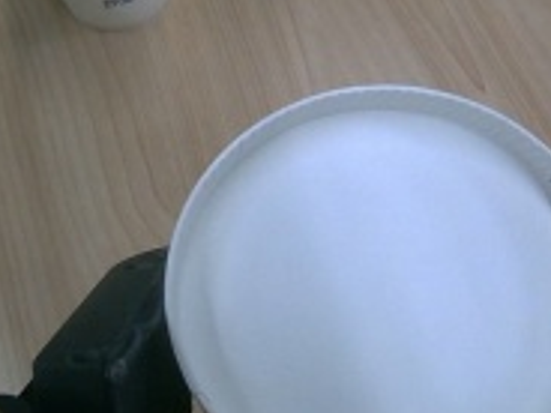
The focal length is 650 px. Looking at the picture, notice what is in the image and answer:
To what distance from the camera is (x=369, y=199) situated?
0.283ft

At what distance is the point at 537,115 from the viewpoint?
290 mm

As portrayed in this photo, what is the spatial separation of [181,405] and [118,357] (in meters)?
0.019

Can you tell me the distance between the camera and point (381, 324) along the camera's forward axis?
78 millimetres

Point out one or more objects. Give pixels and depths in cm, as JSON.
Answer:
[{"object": "top paper cup", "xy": [387, 348], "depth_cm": 7.7}]

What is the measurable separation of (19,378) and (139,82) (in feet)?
0.472

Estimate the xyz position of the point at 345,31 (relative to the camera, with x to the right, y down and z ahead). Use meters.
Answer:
(0.035, -0.084, 0.320)

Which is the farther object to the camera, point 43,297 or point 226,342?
point 43,297

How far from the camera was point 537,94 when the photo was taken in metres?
0.294

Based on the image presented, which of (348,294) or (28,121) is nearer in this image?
(348,294)

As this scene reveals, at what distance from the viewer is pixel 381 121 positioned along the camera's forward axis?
91 millimetres

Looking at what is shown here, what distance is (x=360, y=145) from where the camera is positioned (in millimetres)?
90

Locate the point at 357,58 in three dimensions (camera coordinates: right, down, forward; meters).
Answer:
(0.040, -0.070, 0.312)

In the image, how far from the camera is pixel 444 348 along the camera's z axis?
0.250ft

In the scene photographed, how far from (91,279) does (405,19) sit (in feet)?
0.625

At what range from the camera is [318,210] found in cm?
8.6

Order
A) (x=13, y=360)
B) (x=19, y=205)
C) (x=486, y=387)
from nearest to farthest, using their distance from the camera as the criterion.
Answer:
(x=486, y=387), (x=13, y=360), (x=19, y=205)
